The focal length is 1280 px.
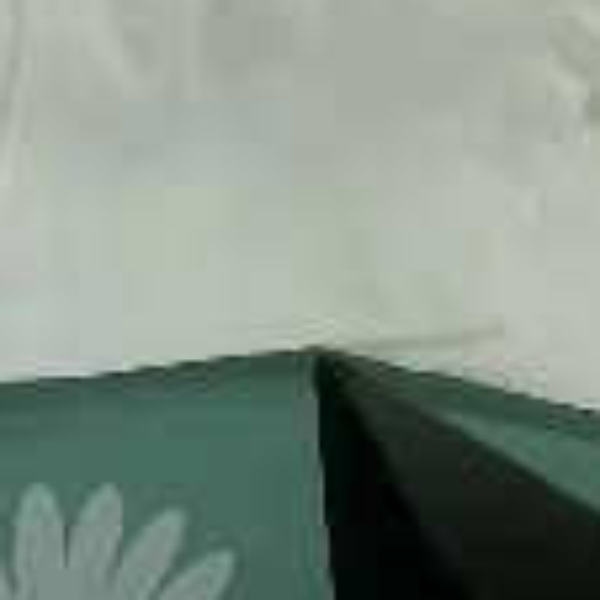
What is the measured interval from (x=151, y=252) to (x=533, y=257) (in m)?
0.131

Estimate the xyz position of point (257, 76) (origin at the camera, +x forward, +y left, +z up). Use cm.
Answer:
(33.8, 1.1, 5.9)

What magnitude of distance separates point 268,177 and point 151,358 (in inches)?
2.29

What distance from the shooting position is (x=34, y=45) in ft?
0.990

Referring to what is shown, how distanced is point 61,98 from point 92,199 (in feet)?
0.088

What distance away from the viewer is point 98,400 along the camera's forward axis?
1.065 ft

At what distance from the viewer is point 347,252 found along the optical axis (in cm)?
36.2

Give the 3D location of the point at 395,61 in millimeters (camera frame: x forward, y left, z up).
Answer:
(363, -27, 68)

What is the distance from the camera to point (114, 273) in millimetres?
322

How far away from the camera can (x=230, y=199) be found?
33.9 centimetres

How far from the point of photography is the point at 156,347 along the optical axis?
33.2cm

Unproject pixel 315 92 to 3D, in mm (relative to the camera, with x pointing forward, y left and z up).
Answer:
(349, -4, 57)

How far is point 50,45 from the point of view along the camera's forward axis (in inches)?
11.97

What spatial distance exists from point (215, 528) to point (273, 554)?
0.071 feet

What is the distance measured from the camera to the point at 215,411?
345 millimetres

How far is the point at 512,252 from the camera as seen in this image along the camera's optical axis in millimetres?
395

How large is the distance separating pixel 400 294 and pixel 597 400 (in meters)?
0.088

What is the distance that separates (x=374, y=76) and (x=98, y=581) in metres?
0.156
